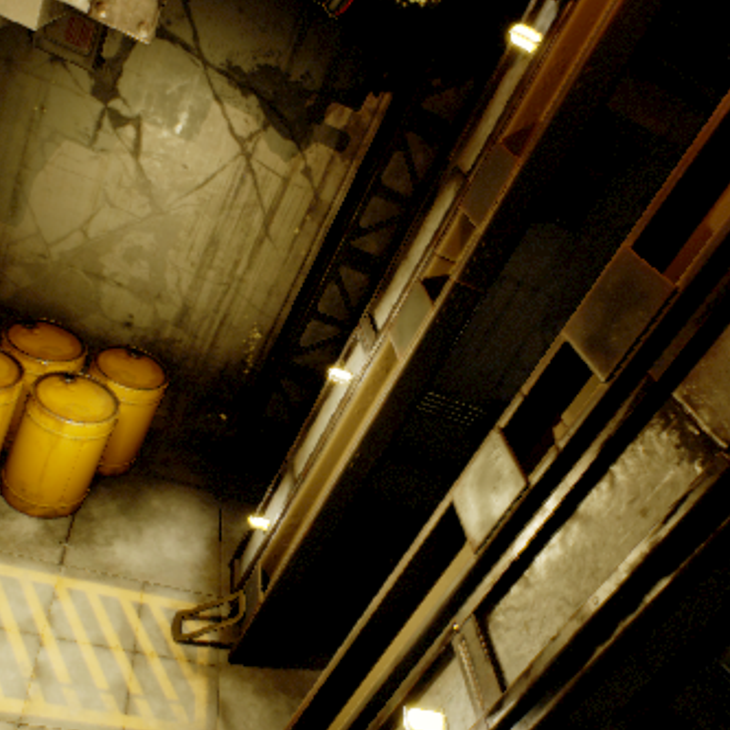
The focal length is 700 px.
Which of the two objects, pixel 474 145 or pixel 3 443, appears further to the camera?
pixel 3 443

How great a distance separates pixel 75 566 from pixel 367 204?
4.39m

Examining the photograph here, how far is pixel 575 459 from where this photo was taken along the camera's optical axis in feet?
10.1

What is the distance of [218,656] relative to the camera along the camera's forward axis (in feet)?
20.2

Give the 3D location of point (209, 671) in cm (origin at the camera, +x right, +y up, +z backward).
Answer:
(-136, -266, -599)

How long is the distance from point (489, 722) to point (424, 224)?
11.8ft

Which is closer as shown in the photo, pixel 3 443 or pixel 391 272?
pixel 391 272

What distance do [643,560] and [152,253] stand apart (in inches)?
247

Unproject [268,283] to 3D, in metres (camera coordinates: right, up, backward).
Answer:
(-1.10, 0.91, -7.92)

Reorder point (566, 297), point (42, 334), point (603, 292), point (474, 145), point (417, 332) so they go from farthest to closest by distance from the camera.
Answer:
point (566, 297)
point (42, 334)
point (474, 145)
point (417, 332)
point (603, 292)

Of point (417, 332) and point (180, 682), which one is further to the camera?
point (180, 682)

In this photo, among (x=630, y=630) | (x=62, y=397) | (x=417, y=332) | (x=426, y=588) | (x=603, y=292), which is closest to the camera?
(x=630, y=630)

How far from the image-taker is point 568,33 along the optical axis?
426cm

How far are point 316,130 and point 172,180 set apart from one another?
5.13 ft

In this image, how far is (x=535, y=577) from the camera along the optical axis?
3.05m

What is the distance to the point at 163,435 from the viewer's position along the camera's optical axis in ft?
27.3

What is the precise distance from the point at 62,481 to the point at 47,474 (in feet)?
0.50

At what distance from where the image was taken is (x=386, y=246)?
7.34 metres

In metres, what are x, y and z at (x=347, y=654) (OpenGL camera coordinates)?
(-0.11, -1.77, -4.25)

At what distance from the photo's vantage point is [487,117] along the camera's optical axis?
503 centimetres

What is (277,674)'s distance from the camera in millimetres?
6305

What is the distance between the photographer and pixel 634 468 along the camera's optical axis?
2754 mm

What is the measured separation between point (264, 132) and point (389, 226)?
1569mm
